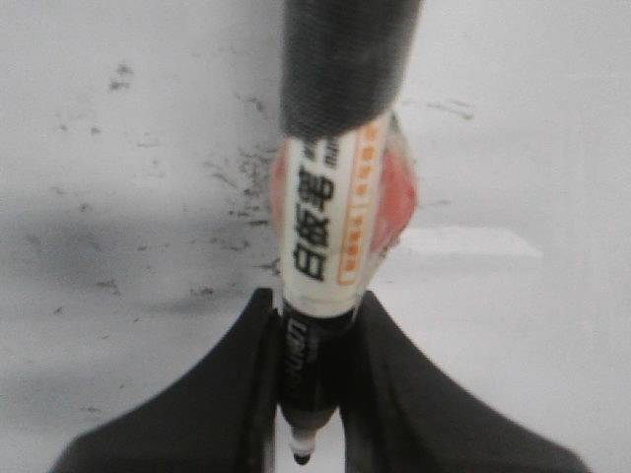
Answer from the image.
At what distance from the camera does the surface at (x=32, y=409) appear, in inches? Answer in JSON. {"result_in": 7.3}
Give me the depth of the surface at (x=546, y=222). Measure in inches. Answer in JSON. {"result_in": 5.3}
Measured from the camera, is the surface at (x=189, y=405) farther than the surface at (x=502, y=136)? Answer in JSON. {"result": false}
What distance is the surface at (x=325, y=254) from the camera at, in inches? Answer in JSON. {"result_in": 3.6}
